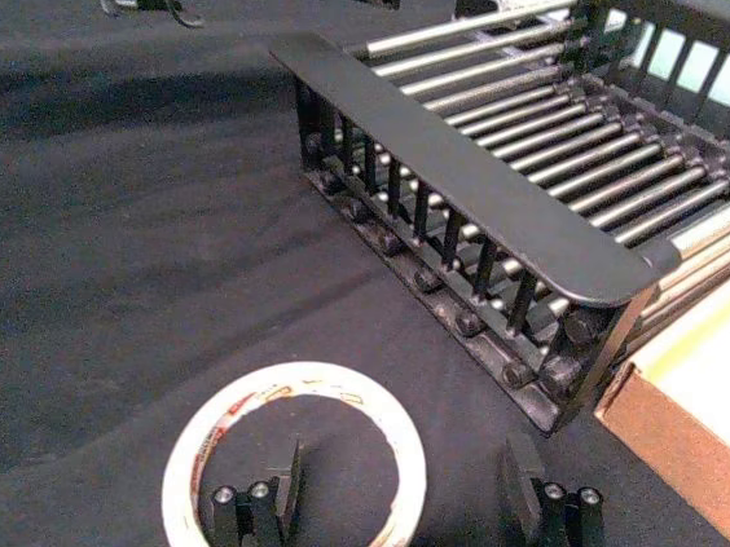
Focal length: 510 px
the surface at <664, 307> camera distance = 19.3 cm
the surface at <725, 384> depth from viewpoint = 21.3 cm
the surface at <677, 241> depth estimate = 16.5 cm
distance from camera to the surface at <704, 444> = 16.2 cm
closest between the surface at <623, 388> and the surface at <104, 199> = the surface at <623, 388>
